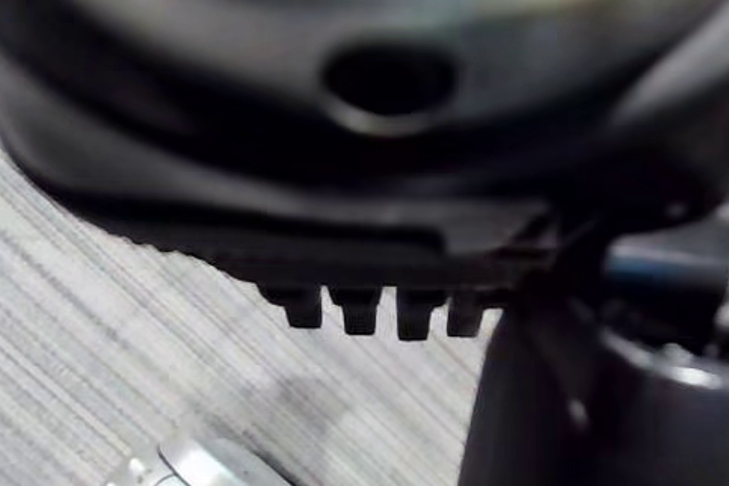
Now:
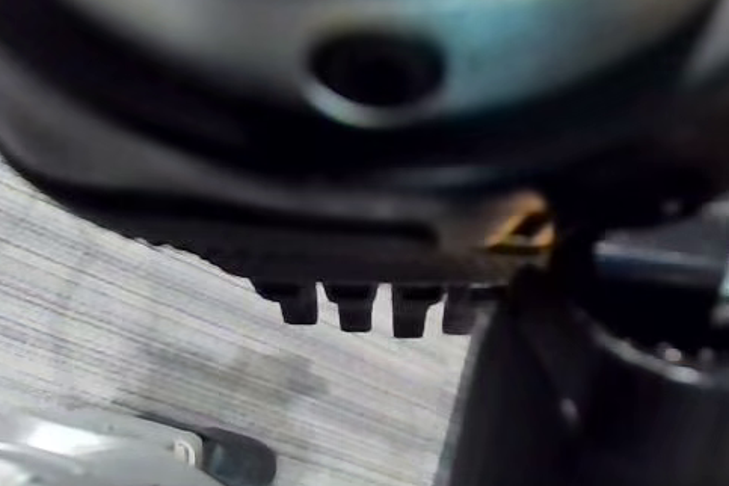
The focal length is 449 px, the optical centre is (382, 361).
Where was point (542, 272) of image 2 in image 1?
on the gripper
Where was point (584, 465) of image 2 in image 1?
on the gripper
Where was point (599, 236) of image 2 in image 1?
on the gripper
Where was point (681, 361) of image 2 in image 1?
on the gripper
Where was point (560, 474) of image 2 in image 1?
on the gripper
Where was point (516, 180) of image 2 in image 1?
on the gripper
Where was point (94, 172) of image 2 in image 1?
on the gripper
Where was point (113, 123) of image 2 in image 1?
on the gripper
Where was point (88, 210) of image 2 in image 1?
on the gripper
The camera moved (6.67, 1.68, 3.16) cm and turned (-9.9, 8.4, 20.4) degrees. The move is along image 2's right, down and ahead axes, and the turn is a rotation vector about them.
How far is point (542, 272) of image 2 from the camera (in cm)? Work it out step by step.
Match in image 1: it moves with the camera, so can't triangulate
Depth ≈ 5.4 cm
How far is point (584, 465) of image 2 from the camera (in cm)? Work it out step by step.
Match in image 1: it moves with the camera, so can't triangulate
Depth ≈ 4.5 cm
